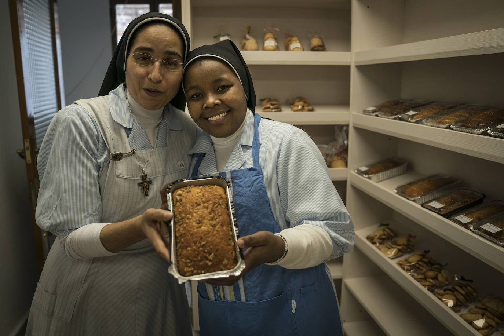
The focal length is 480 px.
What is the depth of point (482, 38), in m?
1.233
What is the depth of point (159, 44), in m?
1.253
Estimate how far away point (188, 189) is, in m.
1.158
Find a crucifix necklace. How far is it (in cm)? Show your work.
Position in the image: (143, 174)
Edge pixels: (127, 98), (148, 194)
Span in the image = sqrt((148 - 127)^2 + (194 - 98)^2) = 98 px
Actual span: about 25.8 cm
Distance from the camera = focal length * actual span / span in the image = 480 * 25.8 / 98 = 126.4 cm
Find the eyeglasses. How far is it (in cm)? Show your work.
Position in the image: (150, 61)
Edge pixels: (129, 55), (181, 66)
Span in the image = sqrt((181 - 129)^2 + (66 - 55)^2) = 53 px
Actual span: about 14.0 cm
Distance from the camera = focal length * actual span / span in the image = 480 * 14.0 / 53 = 126.8 cm
